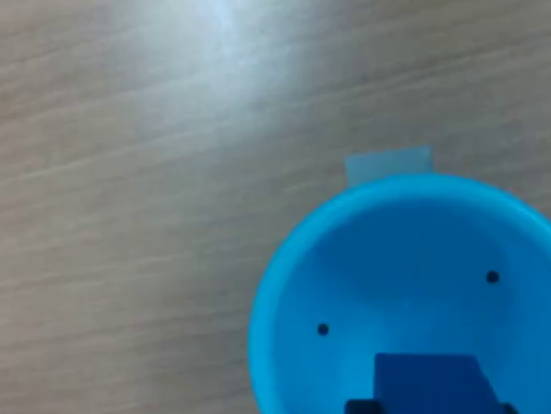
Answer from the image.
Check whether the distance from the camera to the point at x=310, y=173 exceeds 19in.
no

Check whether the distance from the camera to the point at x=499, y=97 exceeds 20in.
no

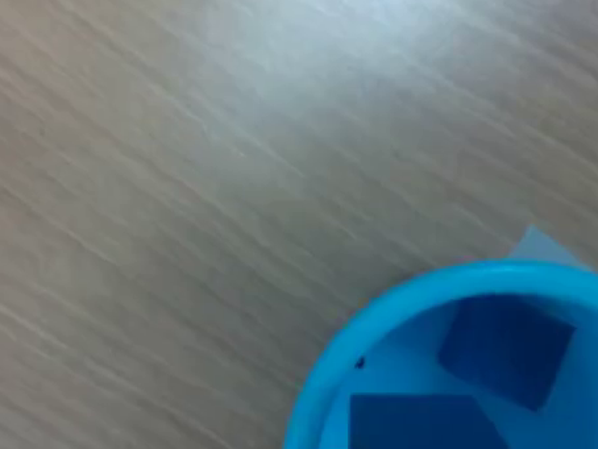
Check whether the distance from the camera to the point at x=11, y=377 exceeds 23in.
no

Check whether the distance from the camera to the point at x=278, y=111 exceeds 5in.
yes

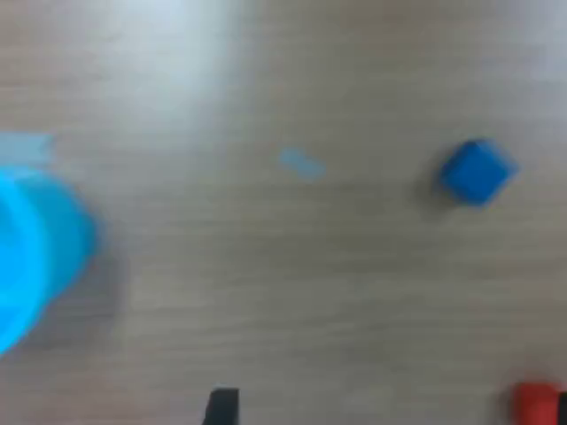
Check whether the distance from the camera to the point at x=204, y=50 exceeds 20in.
no

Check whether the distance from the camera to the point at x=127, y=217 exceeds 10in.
yes

